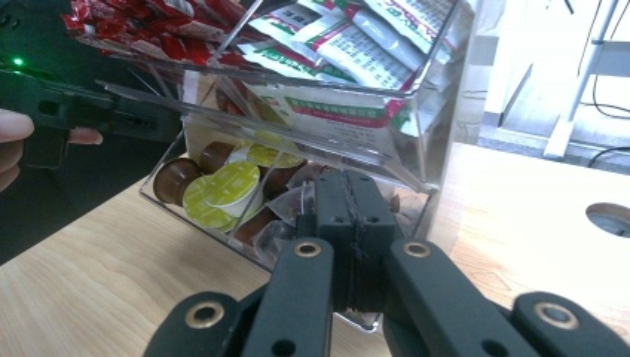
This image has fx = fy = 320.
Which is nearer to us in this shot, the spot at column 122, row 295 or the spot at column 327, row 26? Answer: the spot at column 327, row 26
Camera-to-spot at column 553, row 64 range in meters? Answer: 2.130 m
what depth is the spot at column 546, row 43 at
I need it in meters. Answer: 2.418 m
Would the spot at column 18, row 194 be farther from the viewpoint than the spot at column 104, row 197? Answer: nope
